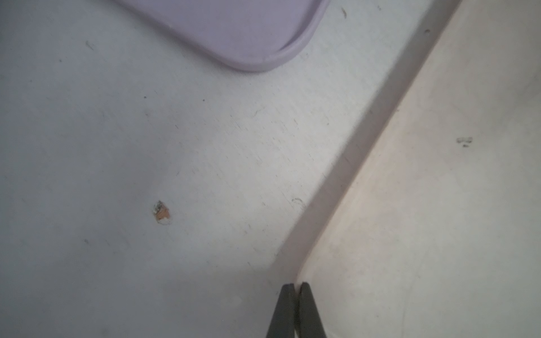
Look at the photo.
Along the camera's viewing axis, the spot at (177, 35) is 9.6 cm out.
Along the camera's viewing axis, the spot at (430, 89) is 9.6 cm out.
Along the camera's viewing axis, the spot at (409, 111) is 9.6 cm out.
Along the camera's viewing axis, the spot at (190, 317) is 10.5 cm out.
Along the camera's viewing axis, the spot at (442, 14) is 9.8 cm out.
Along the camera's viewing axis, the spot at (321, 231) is 9.8 cm out.
